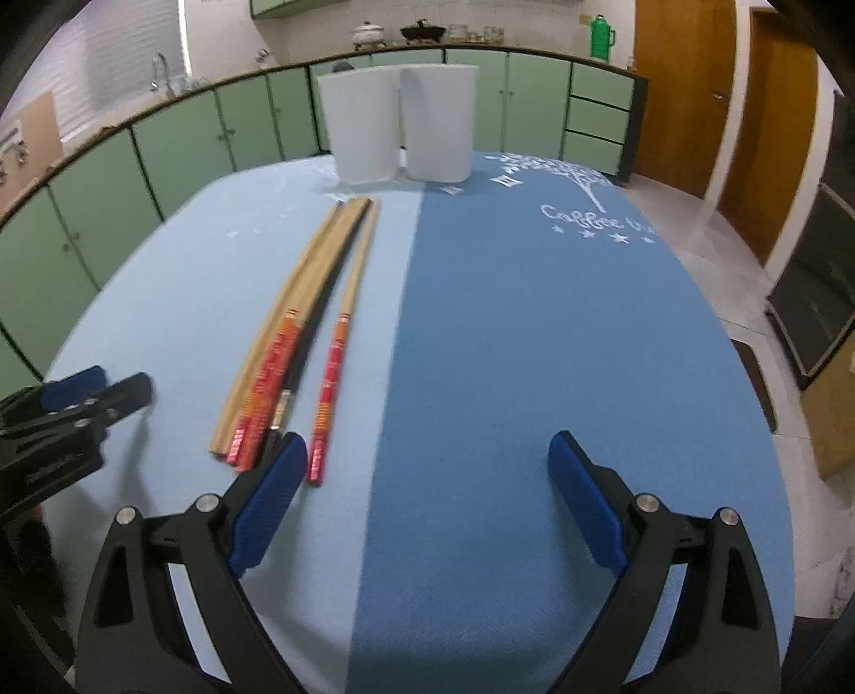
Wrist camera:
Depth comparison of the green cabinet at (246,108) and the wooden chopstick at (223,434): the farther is the green cabinet.
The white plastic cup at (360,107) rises 11.5 centimetres from the work surface.
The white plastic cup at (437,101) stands 11.4 centimetres high.
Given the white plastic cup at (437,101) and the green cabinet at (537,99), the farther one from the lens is the green cabinet.
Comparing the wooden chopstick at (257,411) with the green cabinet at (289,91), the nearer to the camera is the wooden chopstick.
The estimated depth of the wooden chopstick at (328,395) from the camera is 14.0 centimetres.
